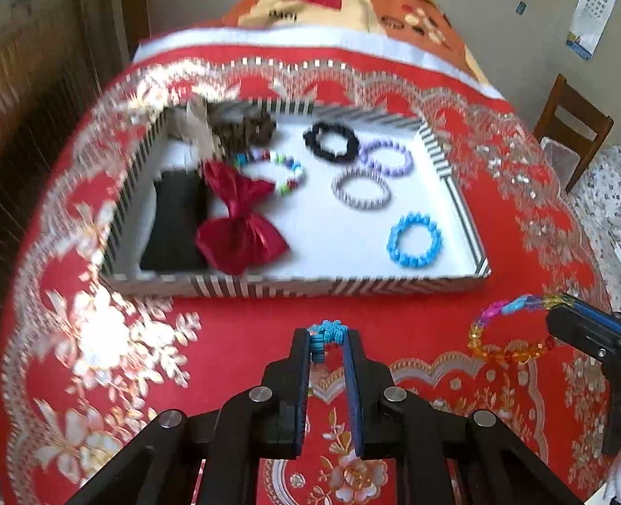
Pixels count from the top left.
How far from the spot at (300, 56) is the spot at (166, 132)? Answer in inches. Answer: 9.1 in
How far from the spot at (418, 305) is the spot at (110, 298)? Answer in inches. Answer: 10.6 in
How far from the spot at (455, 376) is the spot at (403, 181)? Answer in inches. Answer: 8.5 in
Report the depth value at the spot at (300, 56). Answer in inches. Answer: 14.8 in
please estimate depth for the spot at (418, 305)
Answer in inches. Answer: 9.6 in
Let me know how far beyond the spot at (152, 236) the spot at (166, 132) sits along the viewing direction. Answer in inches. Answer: 3.5 in
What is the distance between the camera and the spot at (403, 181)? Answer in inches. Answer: 12.5 in
